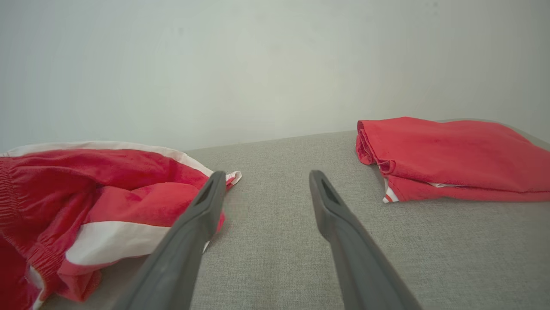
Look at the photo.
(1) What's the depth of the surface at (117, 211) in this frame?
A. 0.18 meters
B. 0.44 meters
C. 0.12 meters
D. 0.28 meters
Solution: A
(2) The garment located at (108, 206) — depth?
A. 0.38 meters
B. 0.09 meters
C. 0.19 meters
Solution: C
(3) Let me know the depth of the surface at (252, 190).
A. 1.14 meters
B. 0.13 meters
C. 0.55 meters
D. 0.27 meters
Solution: D
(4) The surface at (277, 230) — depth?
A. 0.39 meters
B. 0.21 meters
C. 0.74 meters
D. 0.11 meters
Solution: B
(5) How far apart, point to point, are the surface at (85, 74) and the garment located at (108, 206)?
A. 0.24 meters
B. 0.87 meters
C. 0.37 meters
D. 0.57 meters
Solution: D
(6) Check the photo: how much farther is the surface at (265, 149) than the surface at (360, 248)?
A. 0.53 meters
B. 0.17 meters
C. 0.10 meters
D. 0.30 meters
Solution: D
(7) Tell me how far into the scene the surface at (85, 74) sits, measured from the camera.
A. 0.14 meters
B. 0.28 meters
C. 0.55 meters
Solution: C
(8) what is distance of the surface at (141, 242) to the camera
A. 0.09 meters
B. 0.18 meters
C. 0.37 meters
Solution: B
